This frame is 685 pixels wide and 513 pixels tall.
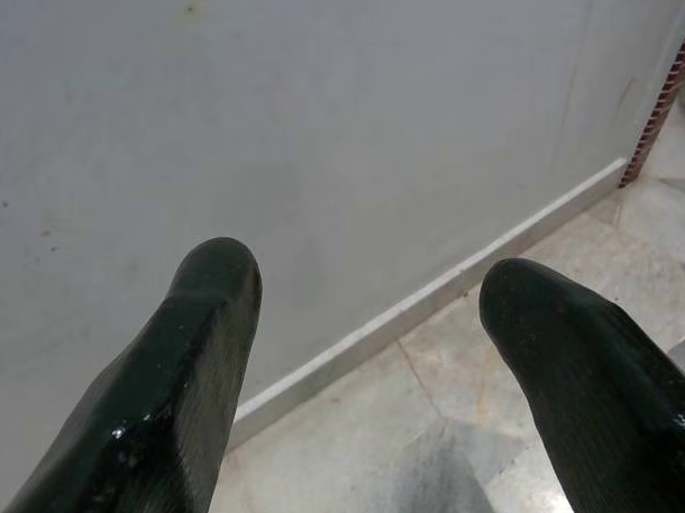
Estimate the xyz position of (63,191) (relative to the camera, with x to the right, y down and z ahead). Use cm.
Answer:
(-24.6, -5.8, 40.5)

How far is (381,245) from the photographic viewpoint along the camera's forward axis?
72.0cm

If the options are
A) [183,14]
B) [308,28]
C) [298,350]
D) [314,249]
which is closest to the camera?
[183,14]

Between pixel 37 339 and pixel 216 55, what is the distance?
341 millimetres

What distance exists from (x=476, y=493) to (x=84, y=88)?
2.482 ft

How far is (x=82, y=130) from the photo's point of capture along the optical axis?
1.263 ft

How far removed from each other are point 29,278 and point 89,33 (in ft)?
0.769

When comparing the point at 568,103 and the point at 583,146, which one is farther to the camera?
the point at 583,146

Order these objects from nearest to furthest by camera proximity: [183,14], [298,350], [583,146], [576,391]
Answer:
1. [576,391]
2. [183,14]
3. [298,350]
4. [583,146]

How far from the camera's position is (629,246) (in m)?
0.979

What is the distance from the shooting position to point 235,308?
0.083m

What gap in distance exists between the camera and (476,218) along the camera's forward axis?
0.833m

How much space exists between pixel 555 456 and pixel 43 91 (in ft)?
1.363

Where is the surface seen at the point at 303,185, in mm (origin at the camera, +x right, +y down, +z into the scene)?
(-46, -85, 551)

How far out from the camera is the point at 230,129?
45.8 centimetres

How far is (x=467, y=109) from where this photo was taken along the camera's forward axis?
633 mm

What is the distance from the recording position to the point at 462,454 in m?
0.765

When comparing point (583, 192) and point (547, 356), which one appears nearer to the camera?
point (547, 356)

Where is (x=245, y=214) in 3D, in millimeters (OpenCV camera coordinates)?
(-112, -48, 529)

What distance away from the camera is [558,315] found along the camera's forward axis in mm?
77

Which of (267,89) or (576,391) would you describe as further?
(267,89)

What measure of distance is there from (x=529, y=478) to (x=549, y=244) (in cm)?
50.4

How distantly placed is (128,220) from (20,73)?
0.155 m
